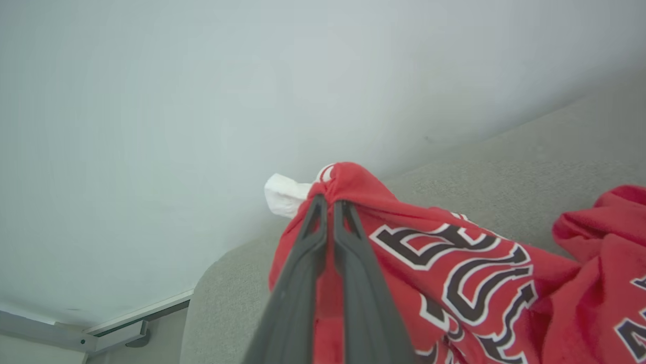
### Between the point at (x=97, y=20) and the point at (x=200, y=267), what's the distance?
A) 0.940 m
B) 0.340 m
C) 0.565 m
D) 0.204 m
C) 0.565 m

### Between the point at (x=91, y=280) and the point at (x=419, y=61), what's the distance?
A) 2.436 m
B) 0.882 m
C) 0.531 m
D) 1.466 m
B) 0.882 m

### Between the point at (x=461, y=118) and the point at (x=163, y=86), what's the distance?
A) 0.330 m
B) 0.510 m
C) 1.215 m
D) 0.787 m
B) 0.510 m

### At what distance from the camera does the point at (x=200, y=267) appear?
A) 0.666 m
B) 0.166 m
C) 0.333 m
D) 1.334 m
A) 0.666 m

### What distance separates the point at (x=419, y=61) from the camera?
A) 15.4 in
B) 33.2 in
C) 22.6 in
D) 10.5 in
A) 15.4 in

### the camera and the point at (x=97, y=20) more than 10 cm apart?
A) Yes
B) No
A) Yes

